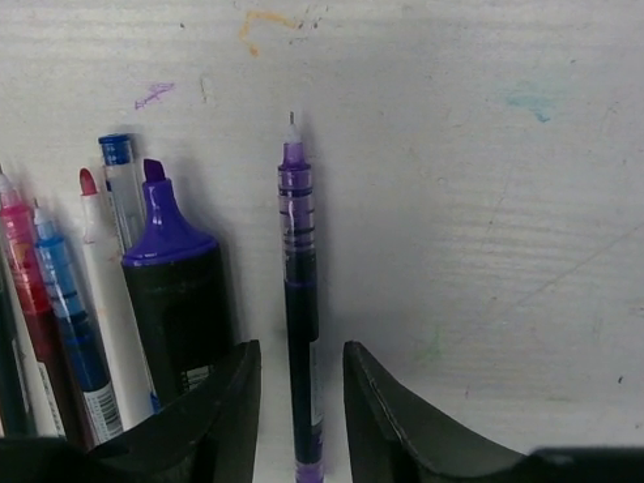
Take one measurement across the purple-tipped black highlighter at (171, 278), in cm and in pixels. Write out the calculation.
Physical size ≈ 2.7 cm
Opposite edges: (129, 289), (222, 265)
Apparent size = √((222 − 129)² + (289 − 265)²) = 96 px
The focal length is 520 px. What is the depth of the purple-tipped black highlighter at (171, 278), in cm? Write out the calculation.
Depth = focal length × physical size ÷ apparent size = 520 × 2.7 ÷ 96 = 14.6 cm
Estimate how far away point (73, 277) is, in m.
0.162
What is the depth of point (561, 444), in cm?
15.8
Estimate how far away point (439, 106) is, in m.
0.131
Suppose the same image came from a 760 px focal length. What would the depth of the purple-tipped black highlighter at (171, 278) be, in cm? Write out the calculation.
Depth = focal length × physical size ÷ apparent size = 760 × 2.7 ÷ 96 = 21.4 cm
